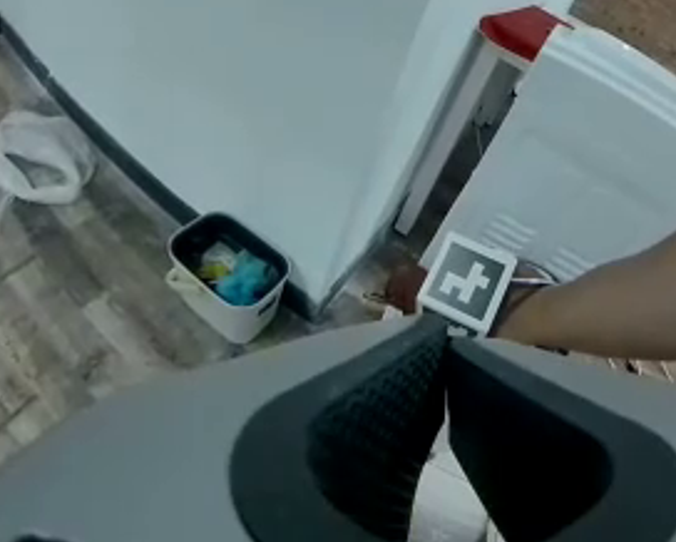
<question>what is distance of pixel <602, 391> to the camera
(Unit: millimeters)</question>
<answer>That's 71 millimeters.</answer>
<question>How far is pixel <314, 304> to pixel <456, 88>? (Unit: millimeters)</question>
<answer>About 642 millimeters apart.</answer>
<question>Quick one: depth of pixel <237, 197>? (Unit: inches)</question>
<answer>It's 33.6 inches away.</answer>
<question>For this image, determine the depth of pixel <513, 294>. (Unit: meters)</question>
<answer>Estimated at 0.312 meters.</answer>
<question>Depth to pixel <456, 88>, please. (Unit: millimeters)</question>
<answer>Pixel <456, 88> sits about 824 millimeters away.</answer>
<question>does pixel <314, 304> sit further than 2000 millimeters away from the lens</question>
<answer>no</answer>
